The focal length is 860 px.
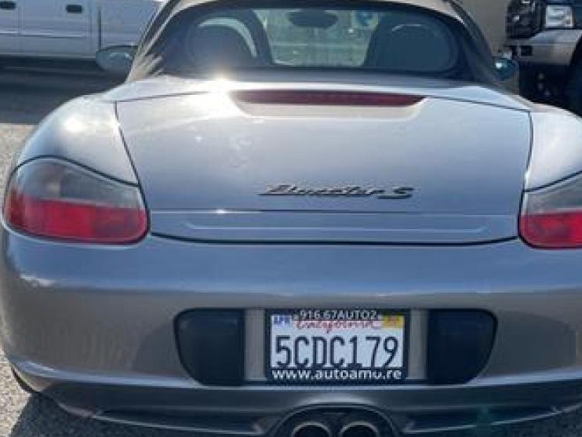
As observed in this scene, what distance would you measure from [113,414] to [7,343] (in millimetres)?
337

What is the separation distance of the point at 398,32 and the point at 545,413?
172 cm

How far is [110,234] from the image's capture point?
2.08 m

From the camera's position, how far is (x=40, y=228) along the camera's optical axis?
2.16 meters

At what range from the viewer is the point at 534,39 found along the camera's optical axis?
9.73 metres

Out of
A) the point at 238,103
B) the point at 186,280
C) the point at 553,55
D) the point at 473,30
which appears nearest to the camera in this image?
the point at 186,280

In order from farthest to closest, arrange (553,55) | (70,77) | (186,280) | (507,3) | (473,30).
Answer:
1. (70,77)
2. (507,3)
3. (553,55)
4. (473,30)
5. (186,280)

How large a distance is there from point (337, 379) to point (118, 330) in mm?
529

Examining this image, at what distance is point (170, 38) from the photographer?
3.27m

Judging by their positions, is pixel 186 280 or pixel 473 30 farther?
pixel 473 30

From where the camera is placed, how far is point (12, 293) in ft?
7.11

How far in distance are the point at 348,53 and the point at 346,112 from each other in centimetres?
105

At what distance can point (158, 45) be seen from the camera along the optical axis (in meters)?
3.28

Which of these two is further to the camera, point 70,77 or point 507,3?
point 70,77

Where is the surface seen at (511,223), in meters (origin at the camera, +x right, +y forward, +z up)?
(0.54, 2.07, -0.01)

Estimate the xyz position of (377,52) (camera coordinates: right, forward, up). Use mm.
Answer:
(339, 3360, 643)

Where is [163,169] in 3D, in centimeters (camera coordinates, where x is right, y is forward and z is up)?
(-31, 215, 12)

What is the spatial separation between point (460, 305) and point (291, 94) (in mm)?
867

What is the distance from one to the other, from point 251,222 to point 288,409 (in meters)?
0.45

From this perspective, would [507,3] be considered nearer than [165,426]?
No

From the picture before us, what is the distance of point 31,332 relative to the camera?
2.15 meters

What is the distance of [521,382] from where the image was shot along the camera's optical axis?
2.07m

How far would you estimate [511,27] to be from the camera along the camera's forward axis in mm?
10697
